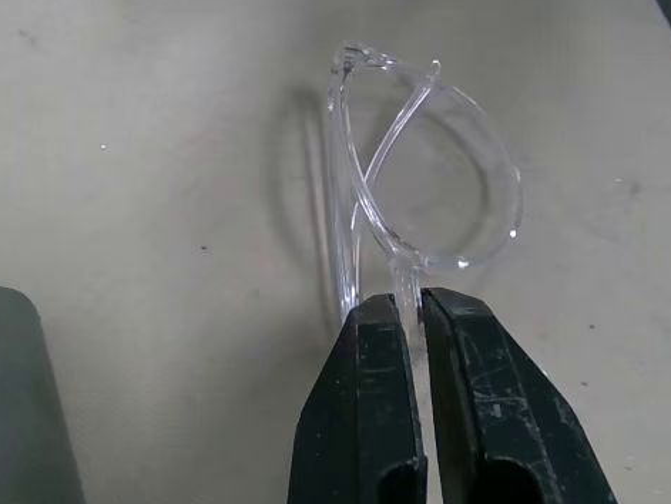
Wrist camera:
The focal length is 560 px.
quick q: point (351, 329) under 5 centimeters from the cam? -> no
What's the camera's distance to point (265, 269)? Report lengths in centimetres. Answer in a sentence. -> From the lens, point (265, 269) is about 13.1 centimeters away.
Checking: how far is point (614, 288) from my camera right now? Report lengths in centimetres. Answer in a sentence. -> The camera depth at point (614, 288) is 13.2 centimeters.
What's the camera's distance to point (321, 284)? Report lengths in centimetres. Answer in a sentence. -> The camera depth at point (321, 284) is 13.0 centimeters.
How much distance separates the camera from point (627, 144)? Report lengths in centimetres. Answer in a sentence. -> As far as I can tell, point (627, 144) is 14.4 centimeters from the camera.
